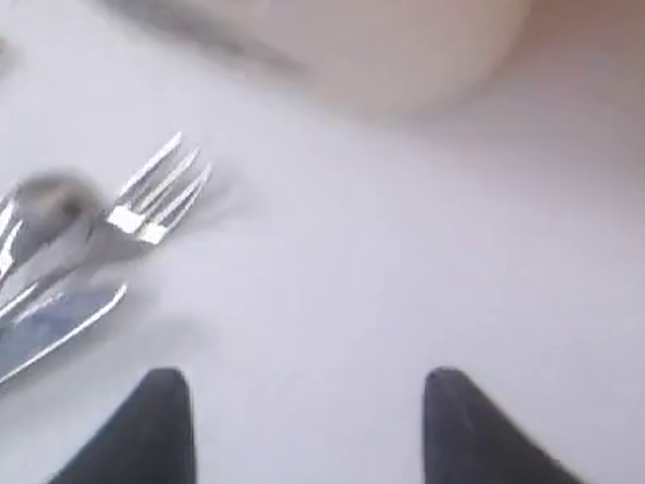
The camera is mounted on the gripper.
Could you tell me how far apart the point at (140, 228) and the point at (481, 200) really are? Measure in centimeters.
12.0 cm.
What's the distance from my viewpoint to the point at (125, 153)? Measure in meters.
0.300 m.
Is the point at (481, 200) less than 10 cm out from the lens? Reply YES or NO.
NO.
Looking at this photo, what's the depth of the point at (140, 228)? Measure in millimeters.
290 mm.
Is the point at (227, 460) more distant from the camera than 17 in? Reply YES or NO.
NO.
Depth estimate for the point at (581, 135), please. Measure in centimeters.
27.1 cm.
